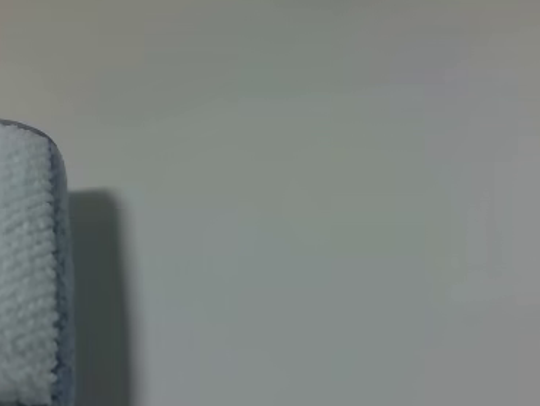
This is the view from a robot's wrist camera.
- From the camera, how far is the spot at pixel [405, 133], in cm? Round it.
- Approximately 53 centimetres.
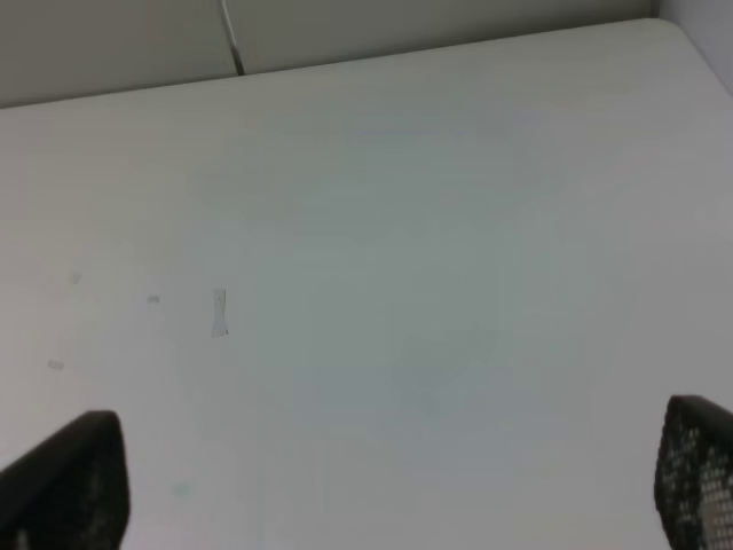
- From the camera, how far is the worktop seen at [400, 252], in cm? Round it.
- Approximately 50 centimetres.
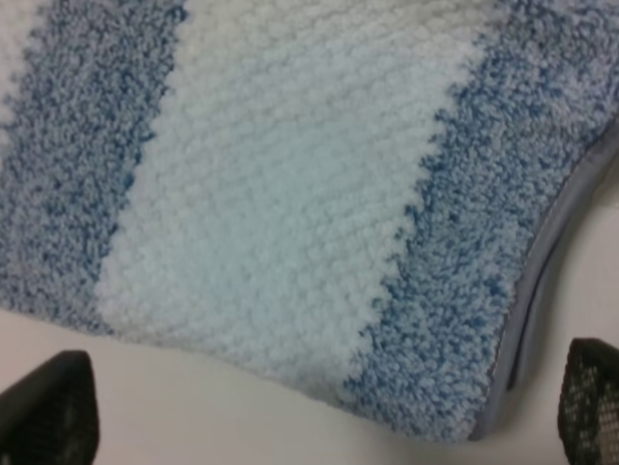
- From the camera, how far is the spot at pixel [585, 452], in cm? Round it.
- Approximately 11 centimetres.
